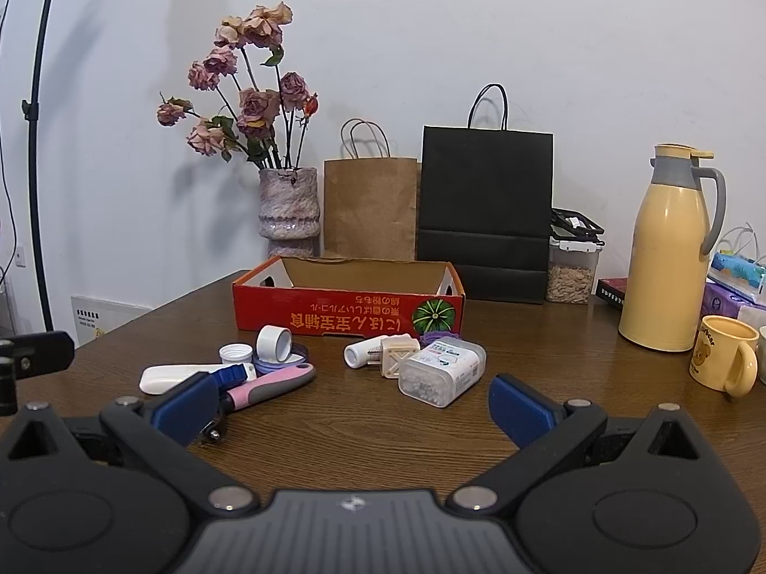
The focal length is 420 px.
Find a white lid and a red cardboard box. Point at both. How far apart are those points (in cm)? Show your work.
White lid: pixel (572, 246), depth ≈ 71.8 cm
Red cardboard box: pixel (311, 297), depth ≈ 57.8 cm
Offset across the image ≈ 48.4 cm
Depth offset = 71.8 − 57.8 = 14.0 cm
Straight-line distance = √(offset across the image² + depth offset²) = √(48.4² + 14.0²) = 50.4 cm
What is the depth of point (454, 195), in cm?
76.8
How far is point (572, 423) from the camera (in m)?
0.077
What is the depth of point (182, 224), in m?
1.068
